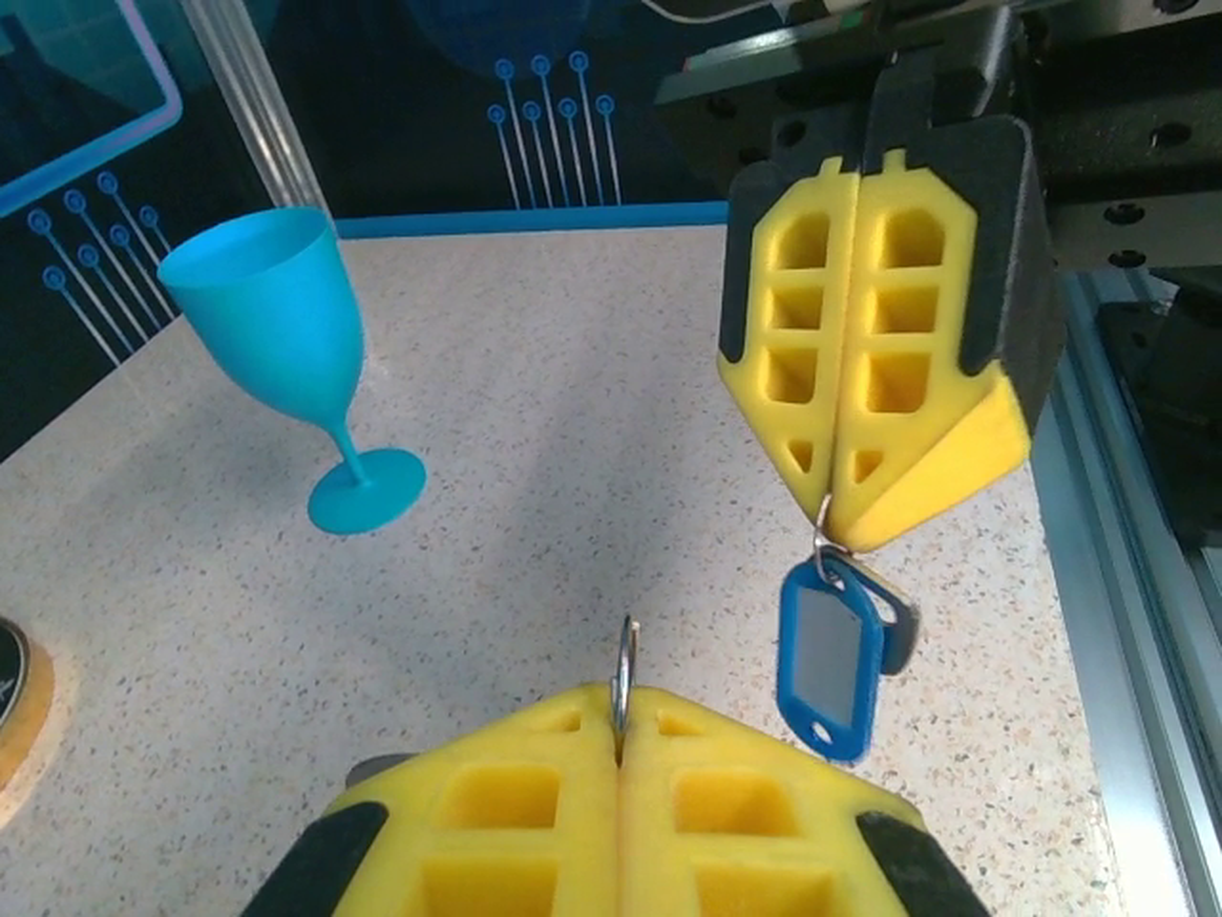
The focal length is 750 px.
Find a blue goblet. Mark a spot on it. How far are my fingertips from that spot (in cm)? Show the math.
Where the fingertips would meet: at (621, 730), depth ≈ 9.3 cm
Blue goblet: at (260, 287), depth ≈ 32.7 cm
Forward = object depth − fingertip depth = 32.7 − 9.3 = 23.4 cm
Right of the fingertips ≈ -15.6 cm
Down from the fingertips ≈ -11.0 cm
Distance = √(forward² + right² + down²) = √(23.4² + (-15.6)² + (-11.0)²) = 30.2 cm
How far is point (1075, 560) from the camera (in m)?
0.35
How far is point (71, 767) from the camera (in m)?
0.35
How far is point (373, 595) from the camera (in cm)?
39.7
